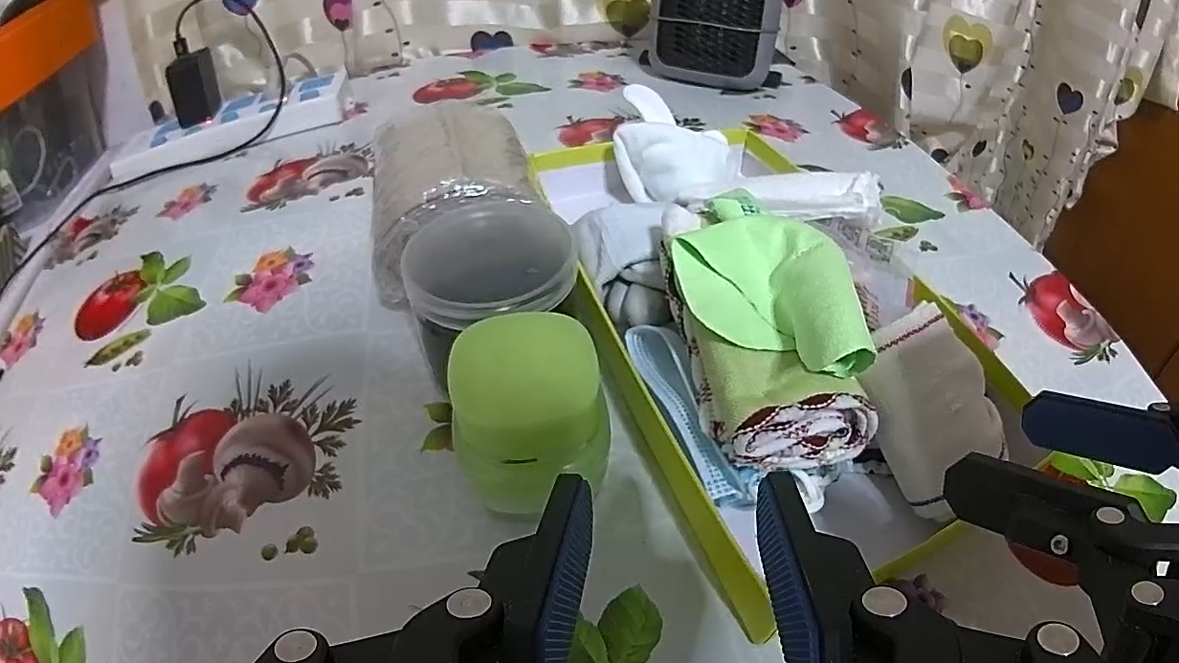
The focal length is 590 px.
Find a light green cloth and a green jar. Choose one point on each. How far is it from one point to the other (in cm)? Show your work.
Light green cloth: pixel (764, 281), depth: about 20.1 cm
Green jar: pixel (524, 376), depth: about 17.4 cm
Gap across the image: about 8.2 cm
Depth gap = 20.1 - 17.4 = 2.7 cm
Total distance = sqrt(gap across the image^2 + depth gap^2) = sqrt(8.2^2 + 2.7^2) = 8.6 cm
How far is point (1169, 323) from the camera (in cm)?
72.4
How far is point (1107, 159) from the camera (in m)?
0.764
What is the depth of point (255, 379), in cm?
23.2
